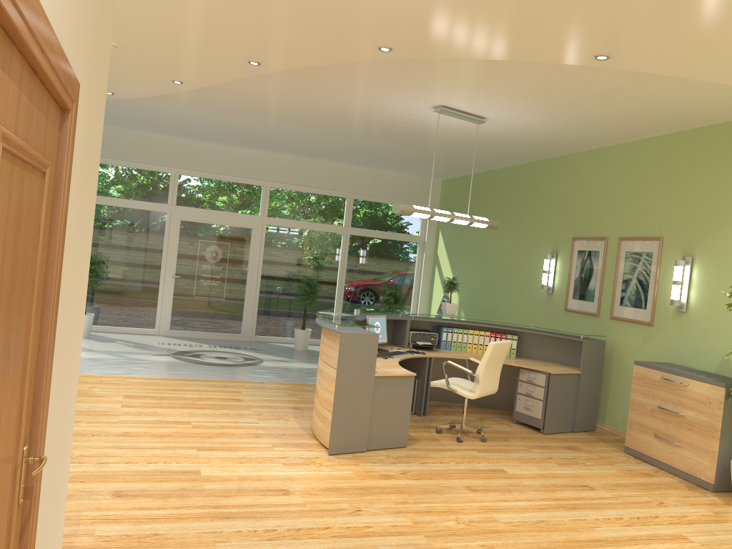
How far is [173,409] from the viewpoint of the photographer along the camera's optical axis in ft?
21.1

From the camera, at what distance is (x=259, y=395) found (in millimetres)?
7481

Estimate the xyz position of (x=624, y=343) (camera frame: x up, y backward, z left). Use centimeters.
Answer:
(-81, -749, -305)

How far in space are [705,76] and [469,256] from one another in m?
6.78

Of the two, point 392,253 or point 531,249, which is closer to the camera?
point 531,249

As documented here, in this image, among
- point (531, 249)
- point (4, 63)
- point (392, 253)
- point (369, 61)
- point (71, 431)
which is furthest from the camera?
point (392, 253)

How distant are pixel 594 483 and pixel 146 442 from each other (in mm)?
3853

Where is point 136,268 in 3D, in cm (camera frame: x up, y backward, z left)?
(11, -1117, 404)

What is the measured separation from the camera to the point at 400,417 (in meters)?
5.92

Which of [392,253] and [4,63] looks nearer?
[4,63]

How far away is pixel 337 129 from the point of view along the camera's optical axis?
883 cm

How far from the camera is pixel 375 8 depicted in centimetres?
412

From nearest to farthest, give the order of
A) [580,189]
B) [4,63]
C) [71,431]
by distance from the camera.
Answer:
[4,63] < [71,431] < [580,189]

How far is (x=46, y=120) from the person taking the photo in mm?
1504

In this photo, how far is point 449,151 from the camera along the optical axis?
9.63 m

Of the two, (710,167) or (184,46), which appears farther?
(710,167)

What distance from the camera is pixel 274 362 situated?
32.2 feet

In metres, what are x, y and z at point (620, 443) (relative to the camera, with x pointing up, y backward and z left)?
(-1.88, -7.04, -2.83)

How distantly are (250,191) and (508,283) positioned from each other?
499 cm

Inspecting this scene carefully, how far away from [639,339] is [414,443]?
3017 mm

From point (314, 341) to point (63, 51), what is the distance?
10.9 metres

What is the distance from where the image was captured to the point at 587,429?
7.42 metres

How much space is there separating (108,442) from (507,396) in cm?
487
